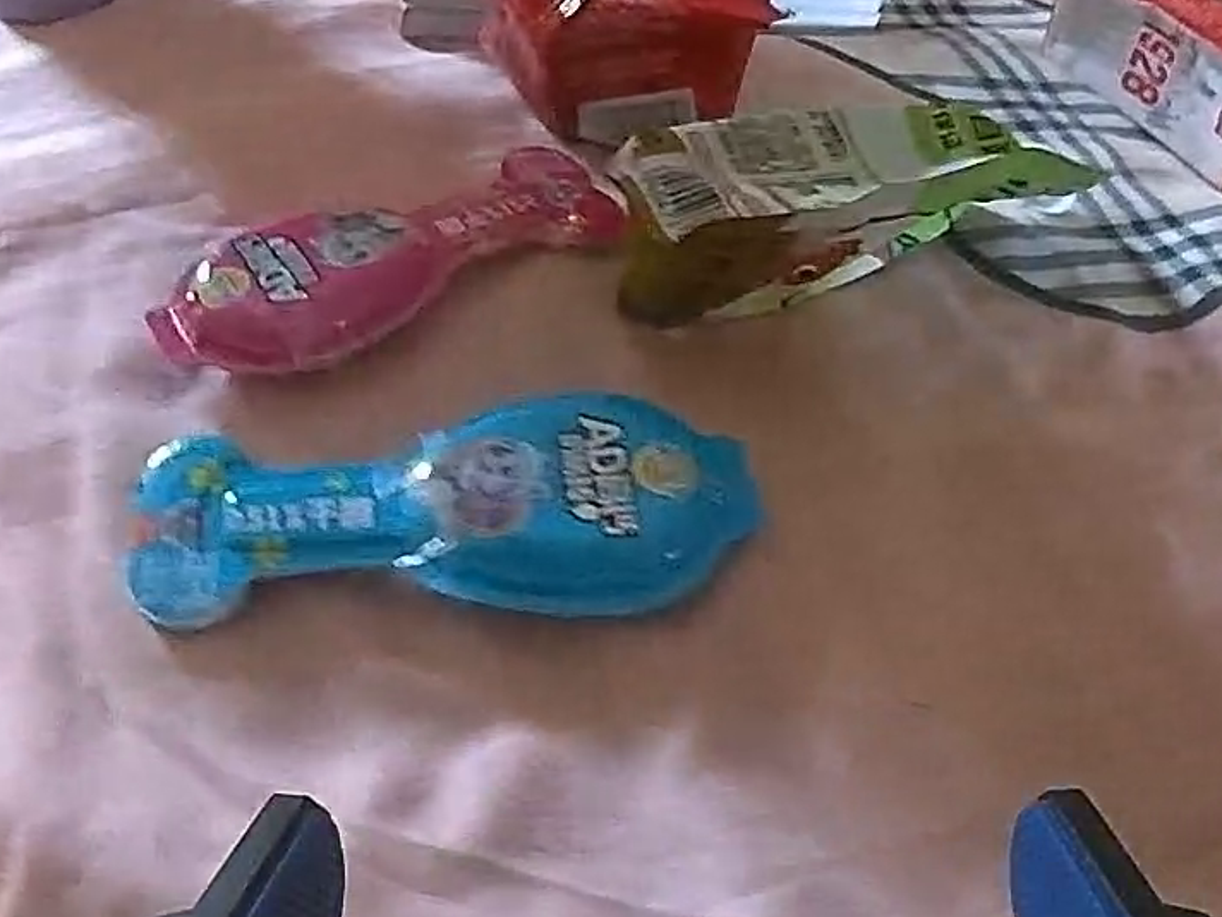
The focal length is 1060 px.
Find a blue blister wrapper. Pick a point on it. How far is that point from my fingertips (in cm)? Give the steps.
Where the fingertips would meet: at (674, 806), depth: about 13.1 cm
Blue blister wrapper: at (441, 510), depth: about 17.1 cm
Ahead = object depth - fingertip depth = 17.1 - 13.1 = 4.0 cm
Right of the fingertips: about -3.8 cm
Down from the fingertips: about -3.8 cm
Total distance = sqrt(ahead^2 + right^2 + down^2) = sqrt(4.0^2 + (-3.8)^2 + (-3.8)^2) = 6.7 cm
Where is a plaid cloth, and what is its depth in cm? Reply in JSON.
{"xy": [1106, 246], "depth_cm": 26.8}
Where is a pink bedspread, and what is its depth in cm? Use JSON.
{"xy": [833, 725], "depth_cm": 16.9}
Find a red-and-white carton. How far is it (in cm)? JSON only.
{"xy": [1176, 64], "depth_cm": 29.2}
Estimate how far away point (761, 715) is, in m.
0.17
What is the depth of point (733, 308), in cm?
22.1
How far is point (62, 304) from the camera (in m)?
0.20
